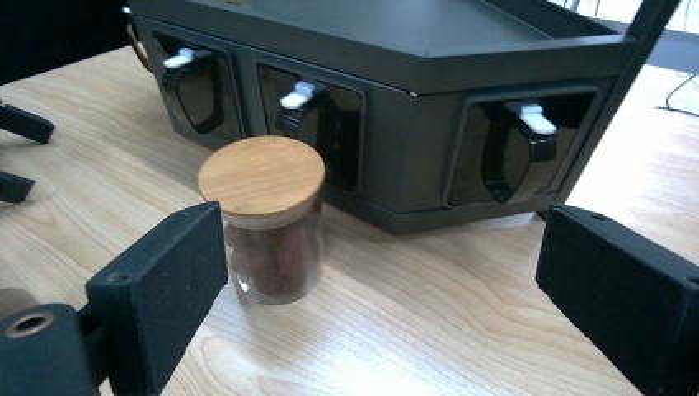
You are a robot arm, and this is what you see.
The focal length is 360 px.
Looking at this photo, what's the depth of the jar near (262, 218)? roughly 15.2 cm
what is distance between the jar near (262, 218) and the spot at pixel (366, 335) roughly 8.5 cm
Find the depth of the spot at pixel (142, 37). roughly 25.6 cm
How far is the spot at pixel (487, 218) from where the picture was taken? roughly 23.8 cm
